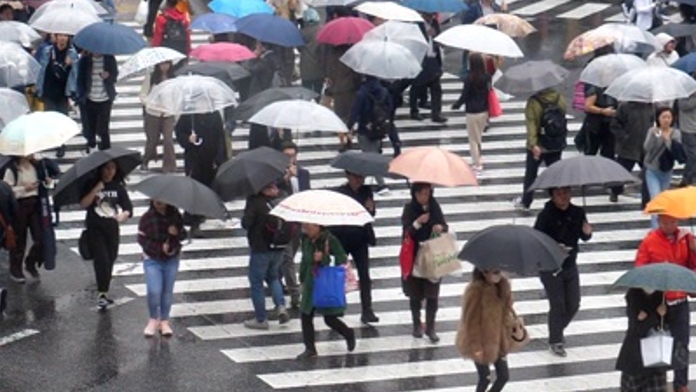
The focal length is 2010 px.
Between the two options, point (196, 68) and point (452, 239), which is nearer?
point (452, 239)

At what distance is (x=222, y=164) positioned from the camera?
2051 centimetres

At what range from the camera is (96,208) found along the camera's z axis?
61.6ft

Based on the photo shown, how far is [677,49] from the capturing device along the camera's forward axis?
26.0m

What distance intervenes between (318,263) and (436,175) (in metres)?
1.44

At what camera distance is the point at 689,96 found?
22.3m

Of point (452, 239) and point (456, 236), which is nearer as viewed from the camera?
point (452, 239)

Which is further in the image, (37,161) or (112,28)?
(112,28)

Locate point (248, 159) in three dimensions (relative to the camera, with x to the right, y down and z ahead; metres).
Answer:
(-0.92, -0.34, 18.68)

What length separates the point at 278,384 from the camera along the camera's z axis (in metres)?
17.2

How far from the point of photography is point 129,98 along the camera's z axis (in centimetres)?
2827

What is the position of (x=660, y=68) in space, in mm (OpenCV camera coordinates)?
(3374, -1377, 21935)

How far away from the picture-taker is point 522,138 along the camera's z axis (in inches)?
1051

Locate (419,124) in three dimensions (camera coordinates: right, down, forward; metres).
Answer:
(0.95, -0.95, 26.73)

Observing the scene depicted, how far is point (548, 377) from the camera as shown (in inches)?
697

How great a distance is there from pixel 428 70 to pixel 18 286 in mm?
8209

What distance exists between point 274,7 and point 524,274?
466 inches

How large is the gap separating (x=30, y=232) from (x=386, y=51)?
494 cm

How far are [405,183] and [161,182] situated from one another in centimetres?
672

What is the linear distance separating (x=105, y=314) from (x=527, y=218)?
19.2 feet

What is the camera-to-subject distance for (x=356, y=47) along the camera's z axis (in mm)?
22789
